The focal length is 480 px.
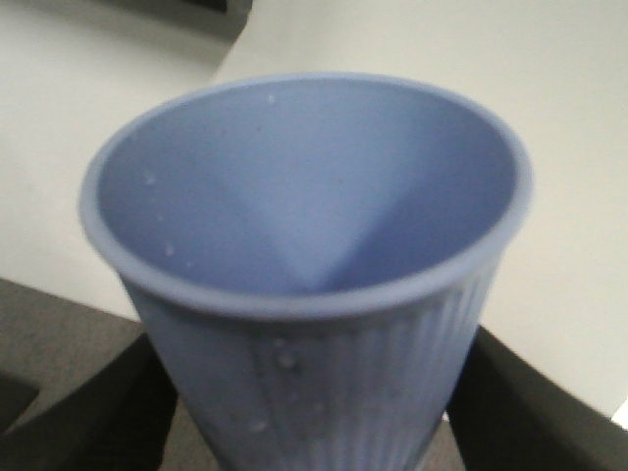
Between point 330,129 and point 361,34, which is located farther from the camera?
point 361,34

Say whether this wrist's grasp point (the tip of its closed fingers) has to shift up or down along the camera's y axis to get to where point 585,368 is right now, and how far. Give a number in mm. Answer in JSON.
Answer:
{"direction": "down", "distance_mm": 90}

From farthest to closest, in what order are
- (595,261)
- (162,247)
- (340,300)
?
(595,261), (162,247), (340,300)

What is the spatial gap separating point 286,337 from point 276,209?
73mm

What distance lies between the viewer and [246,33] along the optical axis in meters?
0.358

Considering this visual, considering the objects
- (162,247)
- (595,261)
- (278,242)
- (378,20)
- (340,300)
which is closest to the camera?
(340,300)

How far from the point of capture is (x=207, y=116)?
116mm

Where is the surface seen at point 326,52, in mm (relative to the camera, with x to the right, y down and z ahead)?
(6, -127, 354)

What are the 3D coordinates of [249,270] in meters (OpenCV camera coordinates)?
(-0.020, 0.013, 0.139)

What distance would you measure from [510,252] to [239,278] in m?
0.306

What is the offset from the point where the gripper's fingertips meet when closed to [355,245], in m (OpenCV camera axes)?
(0.010, -0.026, 0.023)

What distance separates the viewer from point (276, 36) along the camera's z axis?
35.5 cm

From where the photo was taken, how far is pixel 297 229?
5.47 inches

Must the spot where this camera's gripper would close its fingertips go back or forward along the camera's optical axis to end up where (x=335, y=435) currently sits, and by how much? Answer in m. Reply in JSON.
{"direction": "back", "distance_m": 0.034}

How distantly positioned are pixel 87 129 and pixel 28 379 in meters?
0.205

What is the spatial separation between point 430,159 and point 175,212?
61 mm

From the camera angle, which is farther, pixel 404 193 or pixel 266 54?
pixel 266 54

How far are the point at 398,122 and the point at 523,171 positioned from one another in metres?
0.038

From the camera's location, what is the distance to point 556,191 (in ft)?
1.189

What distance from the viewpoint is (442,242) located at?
4.55 inches

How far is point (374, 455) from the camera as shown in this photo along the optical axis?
0.304 ft

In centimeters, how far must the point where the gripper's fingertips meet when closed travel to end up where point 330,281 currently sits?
3.4

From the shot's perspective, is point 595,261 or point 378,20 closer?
point 378,20

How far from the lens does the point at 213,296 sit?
6.4cm

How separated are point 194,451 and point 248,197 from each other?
7.1cm

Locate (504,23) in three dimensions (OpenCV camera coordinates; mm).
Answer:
(126, -136, 326)

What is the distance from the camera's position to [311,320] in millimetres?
62
